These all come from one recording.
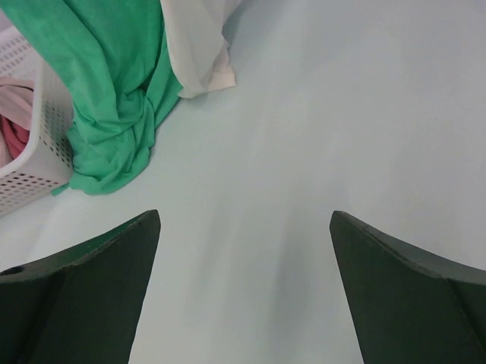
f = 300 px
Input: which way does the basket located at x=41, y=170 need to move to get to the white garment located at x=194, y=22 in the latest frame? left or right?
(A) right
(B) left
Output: (A)
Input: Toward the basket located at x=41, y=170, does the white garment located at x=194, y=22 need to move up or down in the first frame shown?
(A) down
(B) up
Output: (A)
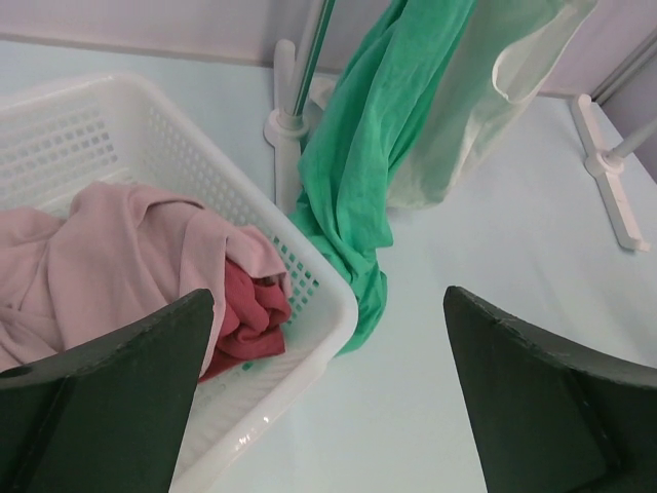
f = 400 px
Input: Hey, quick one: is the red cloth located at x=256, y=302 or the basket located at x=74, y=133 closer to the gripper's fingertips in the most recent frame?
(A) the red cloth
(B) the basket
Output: (A)
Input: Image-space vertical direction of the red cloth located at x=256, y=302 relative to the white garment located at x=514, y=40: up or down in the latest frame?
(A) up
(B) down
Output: (B)
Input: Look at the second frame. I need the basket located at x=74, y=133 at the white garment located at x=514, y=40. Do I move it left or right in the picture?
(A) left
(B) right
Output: (B)
